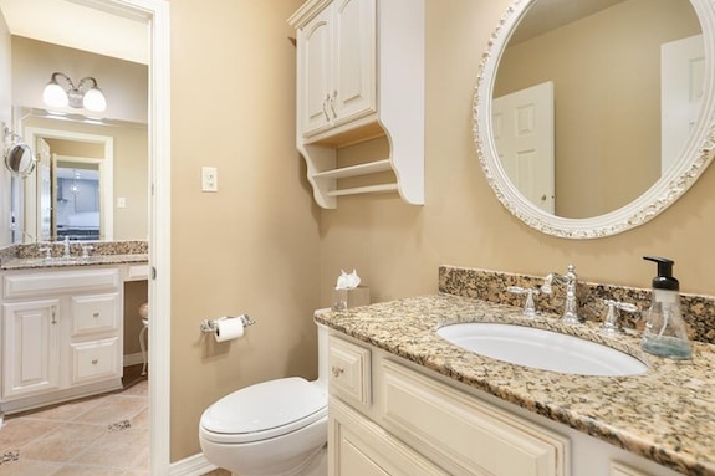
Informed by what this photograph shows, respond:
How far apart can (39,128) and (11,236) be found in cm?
84

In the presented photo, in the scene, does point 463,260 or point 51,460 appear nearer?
point 463,260

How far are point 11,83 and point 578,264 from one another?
356cm

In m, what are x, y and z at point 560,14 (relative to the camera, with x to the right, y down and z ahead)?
(0.59, -0.65, 1.07)

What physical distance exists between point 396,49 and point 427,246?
775 millimetres

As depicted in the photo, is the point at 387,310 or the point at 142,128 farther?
the point at 142,128

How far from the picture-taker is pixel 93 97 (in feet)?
8.98

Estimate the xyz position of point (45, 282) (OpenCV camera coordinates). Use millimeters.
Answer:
(-1955, 279, 2249)

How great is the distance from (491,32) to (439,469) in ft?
4.23

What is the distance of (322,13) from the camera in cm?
162

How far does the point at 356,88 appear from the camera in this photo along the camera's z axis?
1.44 metres

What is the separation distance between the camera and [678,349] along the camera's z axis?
2.38ft

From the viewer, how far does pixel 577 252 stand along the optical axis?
41.4 inches

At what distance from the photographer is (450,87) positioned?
54.1 inches

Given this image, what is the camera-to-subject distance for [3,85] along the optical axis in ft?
7.29

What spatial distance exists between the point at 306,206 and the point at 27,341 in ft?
6.36

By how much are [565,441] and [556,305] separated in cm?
59

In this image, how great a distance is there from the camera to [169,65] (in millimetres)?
1585

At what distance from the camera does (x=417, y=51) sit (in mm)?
1451

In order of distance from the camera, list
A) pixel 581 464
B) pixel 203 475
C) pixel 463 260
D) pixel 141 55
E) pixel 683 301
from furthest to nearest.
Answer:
pixel 141 55 > pixel 203 475 > pixel 463 260 > pixel 683 301 > pixel 581 464

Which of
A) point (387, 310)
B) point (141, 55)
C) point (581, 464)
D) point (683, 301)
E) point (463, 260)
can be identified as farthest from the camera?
point (141, 55)

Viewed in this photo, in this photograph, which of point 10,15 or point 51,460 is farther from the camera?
point 10,15

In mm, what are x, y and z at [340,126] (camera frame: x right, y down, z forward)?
(-77, -482, 1562)
